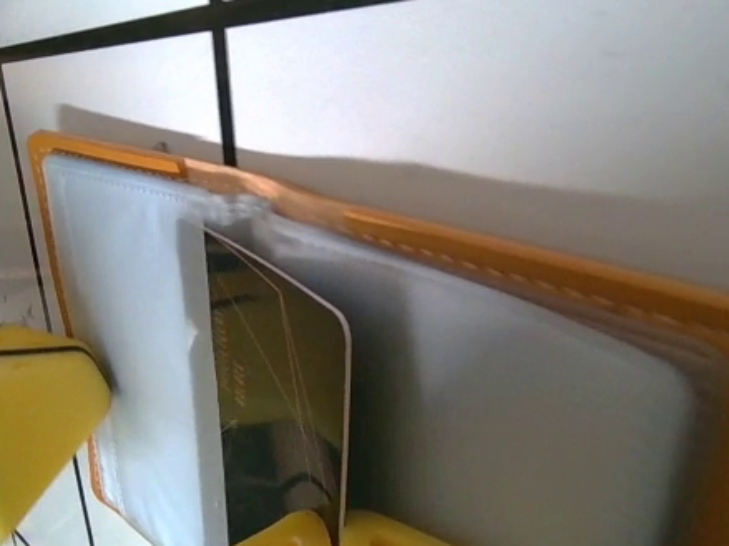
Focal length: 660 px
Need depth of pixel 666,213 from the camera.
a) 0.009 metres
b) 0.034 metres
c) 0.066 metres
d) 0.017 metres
c) 0.066 metres
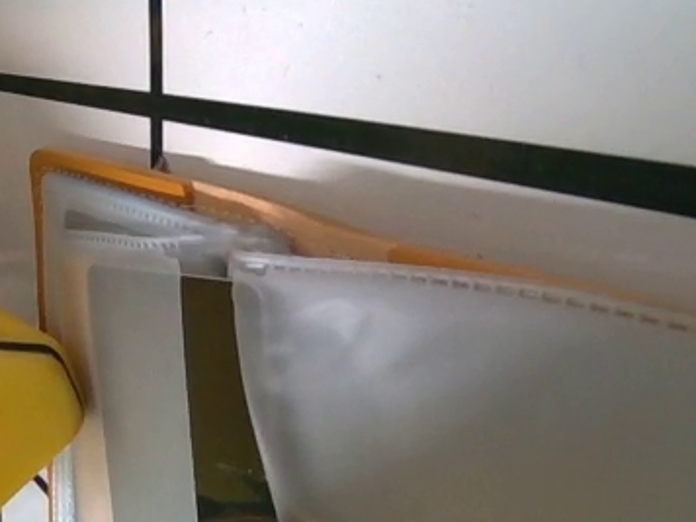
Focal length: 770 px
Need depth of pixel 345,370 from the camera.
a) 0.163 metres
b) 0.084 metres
b) 0.084 metres
